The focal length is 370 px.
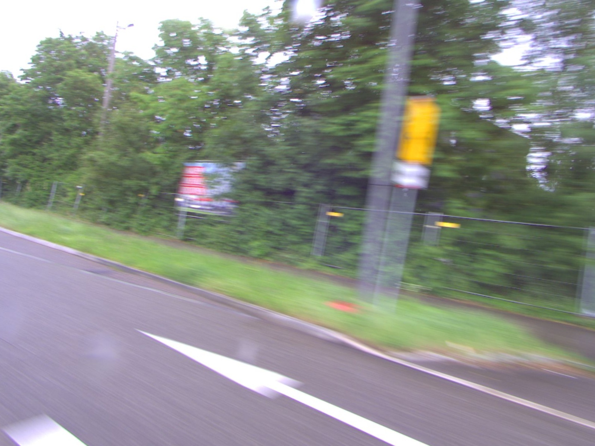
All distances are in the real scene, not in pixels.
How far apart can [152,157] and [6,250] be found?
8.13m

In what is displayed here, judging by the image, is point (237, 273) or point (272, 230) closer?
point (237, 273)

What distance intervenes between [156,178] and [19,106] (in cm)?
1807

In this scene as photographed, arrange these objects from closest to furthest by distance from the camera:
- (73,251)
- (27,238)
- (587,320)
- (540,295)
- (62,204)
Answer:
(587,320), (540,295), (73,251), (27,238), (62,204)

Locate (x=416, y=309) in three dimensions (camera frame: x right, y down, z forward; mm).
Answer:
(2067, 1444, 6222)

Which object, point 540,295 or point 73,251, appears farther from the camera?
point 73,251

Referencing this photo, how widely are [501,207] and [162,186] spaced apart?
14335 millimetres

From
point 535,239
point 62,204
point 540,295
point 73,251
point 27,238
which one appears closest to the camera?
point 540,295

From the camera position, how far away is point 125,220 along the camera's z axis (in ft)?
59.4

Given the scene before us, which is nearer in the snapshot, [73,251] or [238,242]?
[73,251]

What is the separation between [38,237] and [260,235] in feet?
22.6

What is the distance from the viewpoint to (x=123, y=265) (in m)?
8.70

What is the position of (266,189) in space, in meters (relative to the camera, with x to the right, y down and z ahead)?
(-1.10, -1.14, 13.18)

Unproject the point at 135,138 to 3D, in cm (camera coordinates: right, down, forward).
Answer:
(-797, -399, 1870)

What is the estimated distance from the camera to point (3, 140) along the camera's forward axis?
28.4m

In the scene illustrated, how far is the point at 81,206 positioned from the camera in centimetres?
2192

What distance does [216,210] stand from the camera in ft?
52.2

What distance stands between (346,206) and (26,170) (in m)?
23.8

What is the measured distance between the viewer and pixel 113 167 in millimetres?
17753

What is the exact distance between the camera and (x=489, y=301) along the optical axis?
8.27 m

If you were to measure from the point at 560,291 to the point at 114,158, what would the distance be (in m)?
17.4

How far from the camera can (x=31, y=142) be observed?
27.4 metres

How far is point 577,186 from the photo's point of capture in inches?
330
